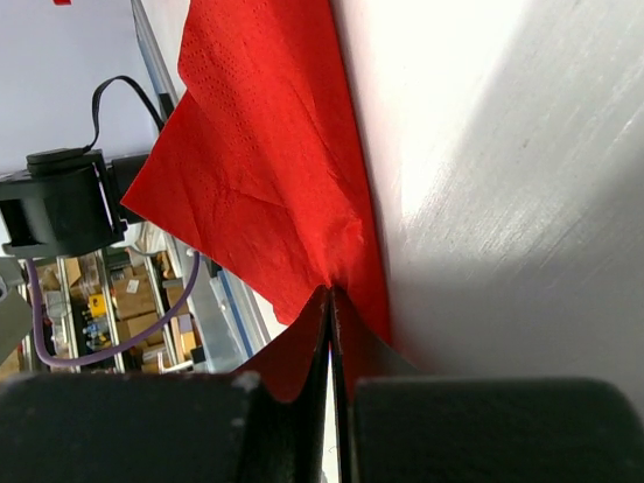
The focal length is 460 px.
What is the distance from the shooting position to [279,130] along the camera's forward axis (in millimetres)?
137

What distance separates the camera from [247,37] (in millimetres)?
132

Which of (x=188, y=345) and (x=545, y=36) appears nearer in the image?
(x=545, y=36)

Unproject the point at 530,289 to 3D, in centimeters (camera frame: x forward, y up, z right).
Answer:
(8.0, -0.9, 3.7)

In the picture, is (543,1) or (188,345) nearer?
(543,1)

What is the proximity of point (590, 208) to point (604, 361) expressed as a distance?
24 mm

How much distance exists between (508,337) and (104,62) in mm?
708

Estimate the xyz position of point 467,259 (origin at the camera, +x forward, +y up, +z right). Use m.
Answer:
(0.094, -0.004, 0.030)

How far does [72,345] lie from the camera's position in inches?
155.46

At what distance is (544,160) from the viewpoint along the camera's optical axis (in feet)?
0.230

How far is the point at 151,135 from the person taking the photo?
76.2 cm

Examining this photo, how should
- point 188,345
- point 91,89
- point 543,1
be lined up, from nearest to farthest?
1. point 543,1
2. point 91,89
3. point 188,345

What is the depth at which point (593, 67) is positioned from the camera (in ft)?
0.195

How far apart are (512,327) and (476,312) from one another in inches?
0.40

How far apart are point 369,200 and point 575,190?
0.207 feet

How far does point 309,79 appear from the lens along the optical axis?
0.119 meters

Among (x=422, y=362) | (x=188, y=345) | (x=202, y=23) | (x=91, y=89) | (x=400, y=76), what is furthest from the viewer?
(x=188, y=345)

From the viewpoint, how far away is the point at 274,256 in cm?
16.1

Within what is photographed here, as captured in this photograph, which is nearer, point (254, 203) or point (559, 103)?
point (559, 103)

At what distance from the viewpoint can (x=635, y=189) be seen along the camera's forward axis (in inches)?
2.28

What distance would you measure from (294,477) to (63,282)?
466.1 centimetres

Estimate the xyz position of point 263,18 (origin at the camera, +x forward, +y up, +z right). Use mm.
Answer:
(124, 61, -16)

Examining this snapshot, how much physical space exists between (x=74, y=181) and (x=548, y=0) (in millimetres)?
389
